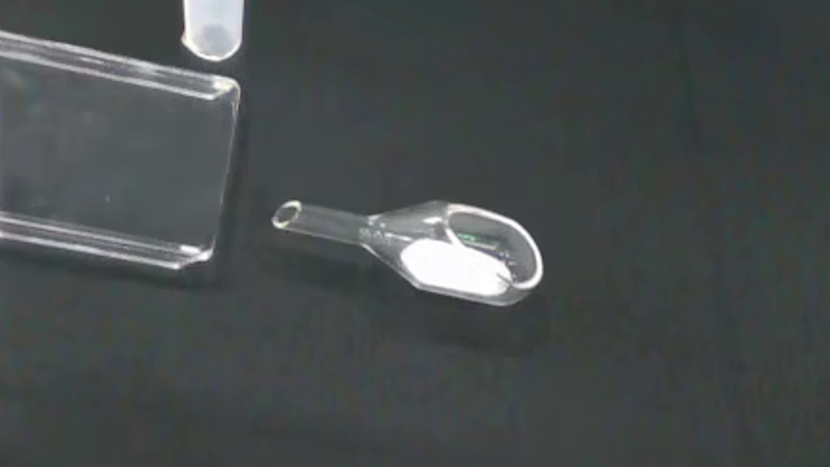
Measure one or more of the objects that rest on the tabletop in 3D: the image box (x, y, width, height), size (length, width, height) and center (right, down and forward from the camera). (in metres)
1. clear glass scoop: [273, 202, 269, 104]; [0.105, 0.029, 0.019]; [-0.002, 0.005, 0.459] m

